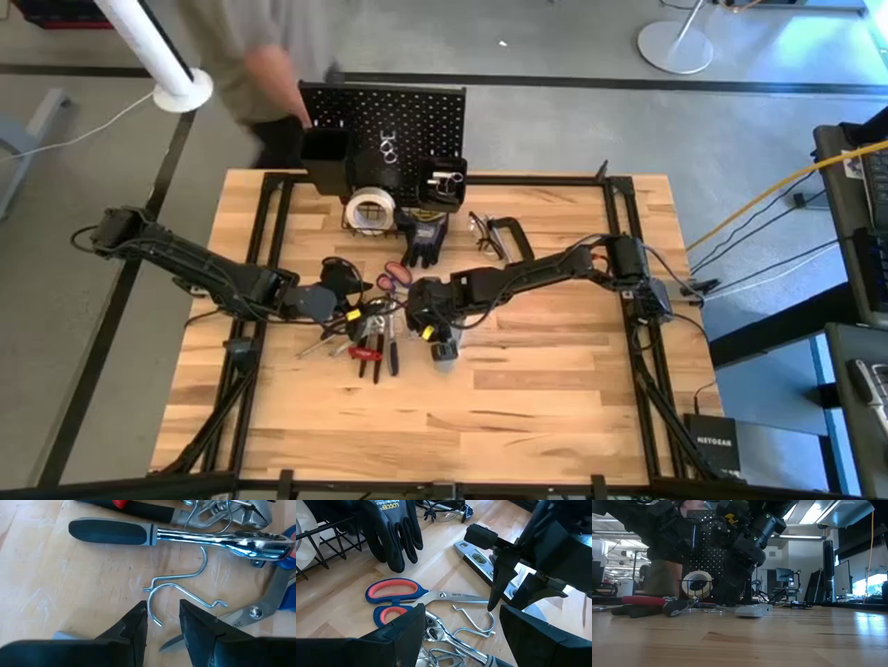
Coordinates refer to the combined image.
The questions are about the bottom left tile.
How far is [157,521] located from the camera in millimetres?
153

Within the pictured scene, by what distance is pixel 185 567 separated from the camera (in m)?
0.146

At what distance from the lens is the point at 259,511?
0.139 metres

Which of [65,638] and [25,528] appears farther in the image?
[25,528]

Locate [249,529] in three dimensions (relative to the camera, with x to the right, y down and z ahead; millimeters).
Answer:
(104, -53, 150)

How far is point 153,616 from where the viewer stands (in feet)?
0.448

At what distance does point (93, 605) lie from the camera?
140mm

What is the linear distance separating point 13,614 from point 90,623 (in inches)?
2.88

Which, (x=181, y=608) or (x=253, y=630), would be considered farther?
(x=253, y=630)

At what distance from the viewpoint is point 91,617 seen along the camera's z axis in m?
0.138

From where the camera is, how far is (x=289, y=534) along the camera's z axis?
147 millimetres

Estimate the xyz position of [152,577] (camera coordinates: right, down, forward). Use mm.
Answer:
(5, -4, 144)

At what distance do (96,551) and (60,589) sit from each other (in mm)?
49

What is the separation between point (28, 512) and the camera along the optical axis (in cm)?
15.6

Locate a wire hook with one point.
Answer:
(192,596)

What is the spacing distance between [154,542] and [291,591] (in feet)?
0.432

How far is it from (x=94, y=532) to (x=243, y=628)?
161mm
